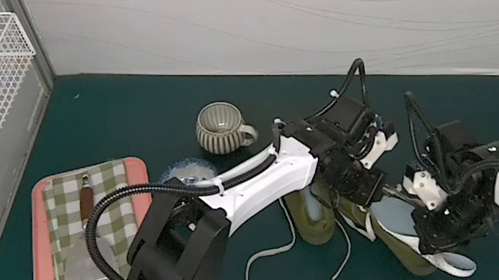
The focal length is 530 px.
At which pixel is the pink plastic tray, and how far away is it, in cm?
(135, 171), 106.3 cm
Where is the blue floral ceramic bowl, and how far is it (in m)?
(185, 169), 1.031 m
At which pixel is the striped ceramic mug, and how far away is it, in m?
(221, 127), 1.142 m
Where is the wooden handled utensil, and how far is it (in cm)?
(86, 199), 100.7 cm
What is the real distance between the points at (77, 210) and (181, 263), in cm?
51.5
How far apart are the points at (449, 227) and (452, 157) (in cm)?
11.2
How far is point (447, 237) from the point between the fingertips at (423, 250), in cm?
10.5
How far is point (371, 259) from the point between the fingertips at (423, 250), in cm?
11.0
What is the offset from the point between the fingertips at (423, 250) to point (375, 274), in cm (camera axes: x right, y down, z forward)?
-6.6, 5.8, 7.1
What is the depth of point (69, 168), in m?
1.047
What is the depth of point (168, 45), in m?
1.176
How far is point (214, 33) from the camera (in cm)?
116.7
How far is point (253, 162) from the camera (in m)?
0.644
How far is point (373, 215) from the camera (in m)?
0.909
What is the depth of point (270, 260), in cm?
94.7
